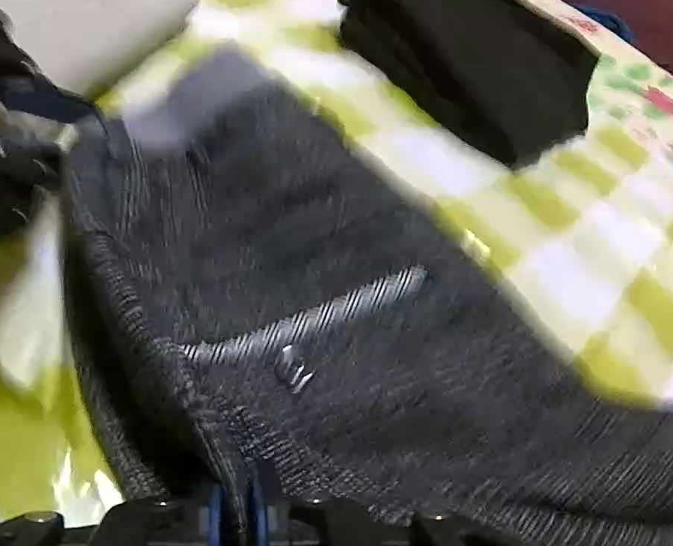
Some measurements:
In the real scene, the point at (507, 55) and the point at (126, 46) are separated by 297mm, point to point.
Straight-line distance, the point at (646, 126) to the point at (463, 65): 357mm.
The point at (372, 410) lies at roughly 181mm from the camera.
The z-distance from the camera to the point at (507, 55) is 427mm.
